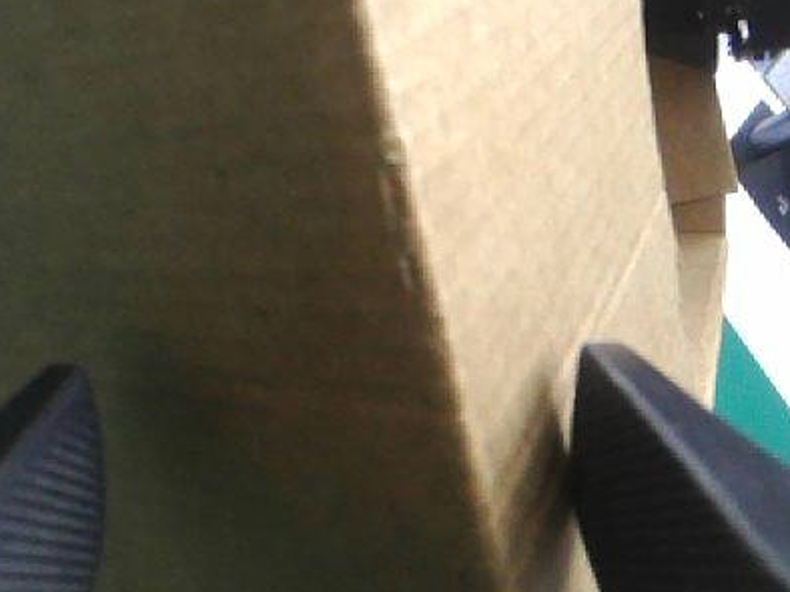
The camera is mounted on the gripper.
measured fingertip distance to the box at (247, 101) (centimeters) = 4.4
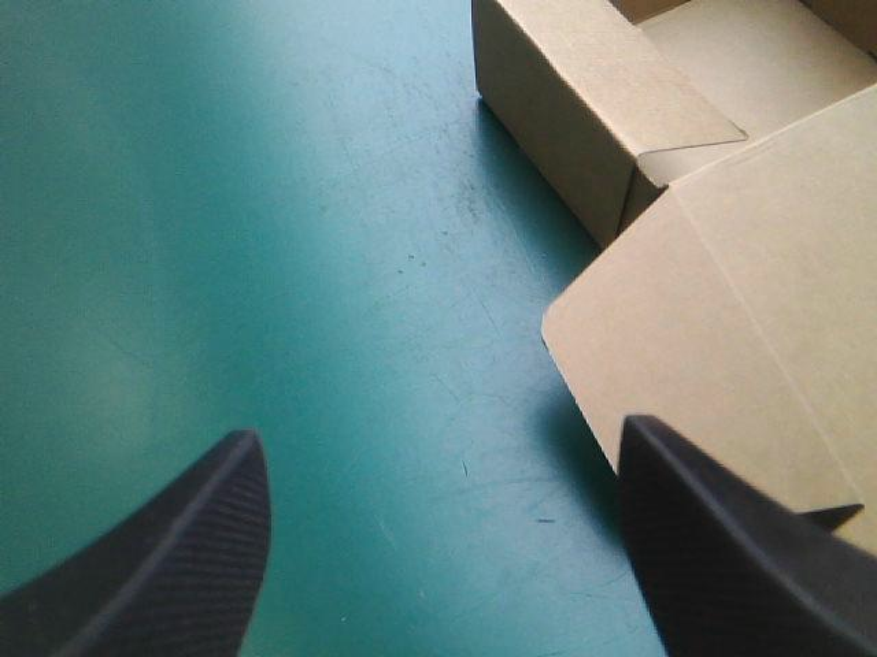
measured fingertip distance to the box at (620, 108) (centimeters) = 28.7
